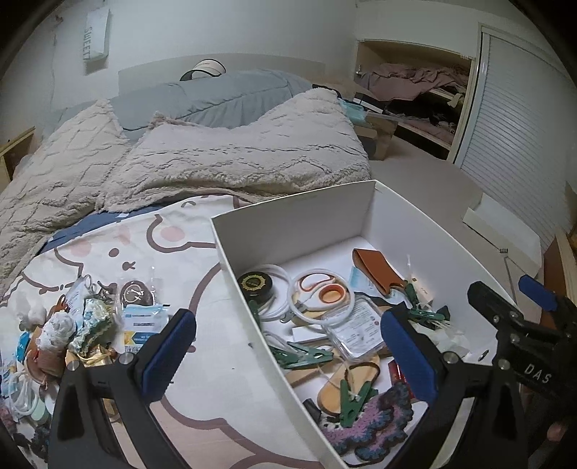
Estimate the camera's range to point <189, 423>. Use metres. 0.163 metres
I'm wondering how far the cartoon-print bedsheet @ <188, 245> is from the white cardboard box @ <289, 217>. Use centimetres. 18.3 centimetres
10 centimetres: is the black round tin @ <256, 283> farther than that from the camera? Yes
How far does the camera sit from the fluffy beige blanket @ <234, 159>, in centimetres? 43.8 centimetres
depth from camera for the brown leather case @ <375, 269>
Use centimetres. 30.1 centimetres
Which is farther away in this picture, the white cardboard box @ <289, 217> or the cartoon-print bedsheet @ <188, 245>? The cartoon-print bedsheet
